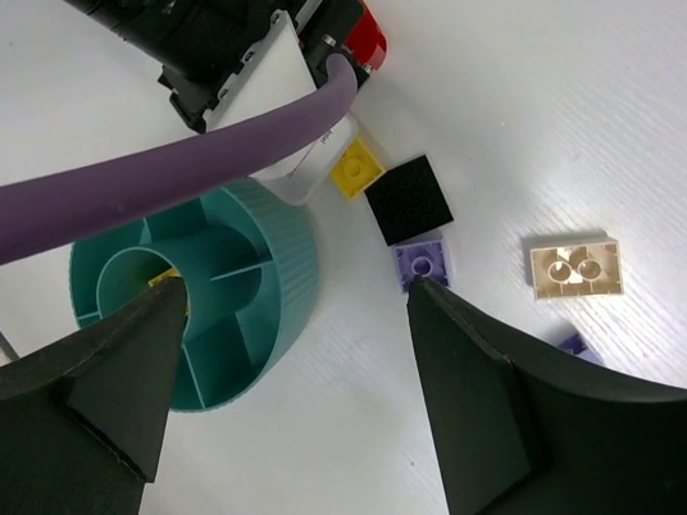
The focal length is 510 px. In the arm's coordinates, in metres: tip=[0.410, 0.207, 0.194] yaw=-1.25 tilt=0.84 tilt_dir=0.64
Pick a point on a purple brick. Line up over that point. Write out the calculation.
Purple brick: pixel (422, 258)
Where the gripper would land: (399, 224)
Gap right in the image: about 0.018 m
Gap up in the image: about -0.019 m
Image right, in the arm's axes = (cos(yaw), sin(yaw)) = (cos(-1.25), sin(-1.25)) = (0.315, -0.949)
Image up, in the arm's axes = (-sin(yaw), cos(yaw)) = (0.949, 0.315)
Move = gap right * image right + gap up * image up = 0.018 * (0.315, -0.949) + (-0.019) * (0.949, 0.315) = (-0.012, -0.023) m
Target = tip + move = (0.410, 0.207) + (-0.012, -0.023) = (0.398, 0.184) m
Length of the move = sqrt((-0.012)^2 + (-0.023)^2) = 0.026 m
Lined up already (within 0.02 m)? 0.026 >= 0.02, so no
